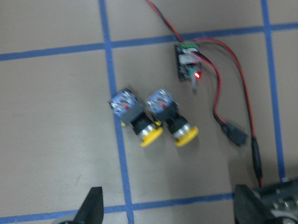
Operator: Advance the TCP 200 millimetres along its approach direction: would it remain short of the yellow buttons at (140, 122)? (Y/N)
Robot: N.
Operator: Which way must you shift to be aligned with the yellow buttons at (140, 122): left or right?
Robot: left
